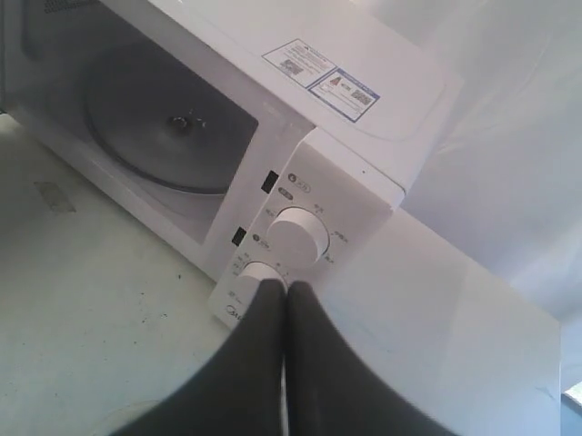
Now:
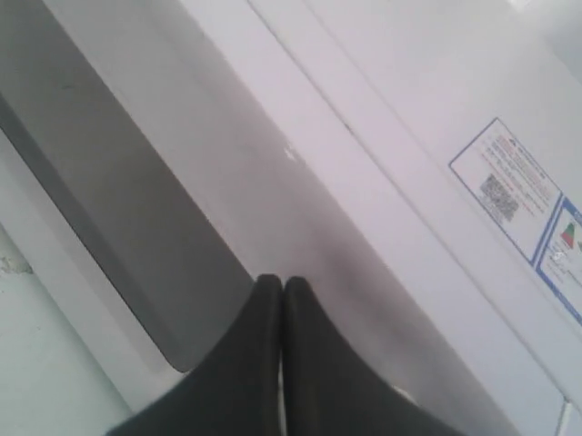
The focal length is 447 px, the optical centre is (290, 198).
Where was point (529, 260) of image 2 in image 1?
[305, 87]
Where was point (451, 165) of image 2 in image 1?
[263, 56]
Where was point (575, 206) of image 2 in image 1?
[344, 71]
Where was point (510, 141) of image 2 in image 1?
[304, 47]
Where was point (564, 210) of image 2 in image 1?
[336, 72]
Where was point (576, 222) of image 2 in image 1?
[343, 76]
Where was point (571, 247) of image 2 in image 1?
[335, 85]
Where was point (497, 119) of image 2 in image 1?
[298, 39]
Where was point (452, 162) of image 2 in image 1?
[264, 55]
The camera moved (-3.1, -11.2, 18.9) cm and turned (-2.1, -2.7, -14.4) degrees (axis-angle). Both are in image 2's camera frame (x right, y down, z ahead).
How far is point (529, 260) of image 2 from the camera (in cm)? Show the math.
Match in image 1: (305, 87)
Lens distortion: small
With the camera's turn undone = (305, 87) rotated by (2.1, 2.7, 14.4) degrees = (356, 79)
Disparity in y = 79 - 260 = -181 px
Pixels from centre = 79 - 198 = -119 px
Depth = (focal length · move down - pixels from centre · move ahead) / disparity = (447 · (-11.2) - (-119) · 18.9) / (-181) = (-5006.4 - (-2249.1)) / (-181) = -2757.3 / (-181) = 15.2 cm
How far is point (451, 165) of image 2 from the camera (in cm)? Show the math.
Match in image 1: (263, 56)
Lens distortion: small
With the camera's turn undone = (263, 56) rotated by (2.1, 2.7, 14.4) degrees = (322, 38)
Disparity in x = 322 - 451 = -129 px
Pixels from centre = 322 - 290 = 32 px
Depth = (focal length · move right - pixels from centre · move ahead) / disparity = (447 · (-3.1) - 32 · 18.9) / (-129) = (-1385.7 - 604.8) / (-129) = -1990.5 / (-129) = 15.4 cm
